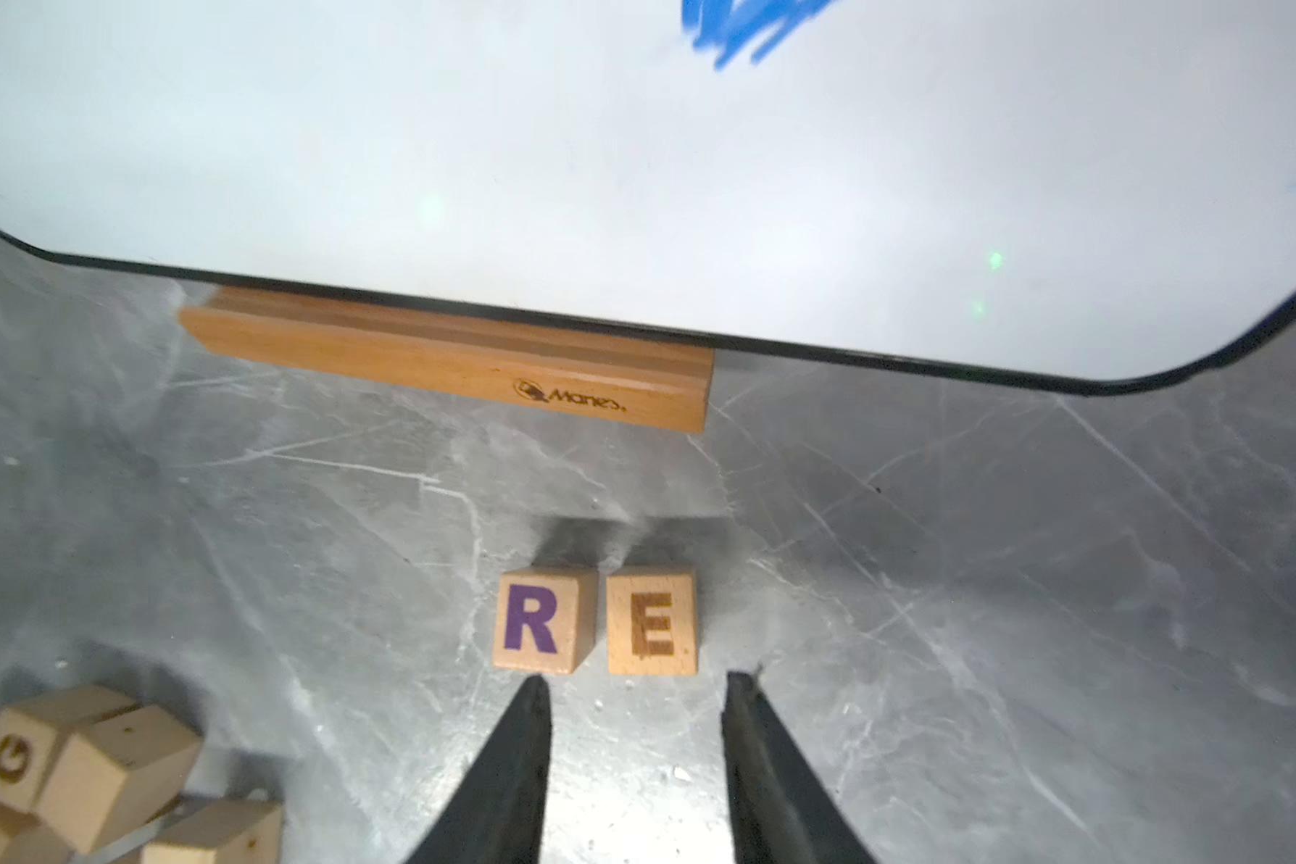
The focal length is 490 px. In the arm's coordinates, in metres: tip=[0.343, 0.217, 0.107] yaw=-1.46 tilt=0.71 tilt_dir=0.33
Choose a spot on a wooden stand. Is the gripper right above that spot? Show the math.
Wooden stand: at (636, 382)
Spot straight below the gripper: (658, 639)
Gap right in the picture ≈ -0.003 m
Gap up in the picture ≈ 0.072 m
Picture right, in the arm's axes = (cos(yaw), sin(yaw)) = (cos(-1.46), sin(-1.46)) = (0.111, -0.994)
Picture up, in the arm's axes = (-sin(yaw), cos(yaw)) = (0.994, 0.111)
Move = gap right × picture right + gap up × picture up = -0.003 × (0.111, -0.994) + 0.072 × (0.994, 0.111) = (0.071, 0.011) m
New position = tip + move = (0.343, 0.217) + (0.071, 0.011) = (0.414, 0.228) m
Length of the move = √(0.071² + 0.011²) = 0.072 m
Lined up (within 0.02 m)? 0.072 ≥ 0.02, so no
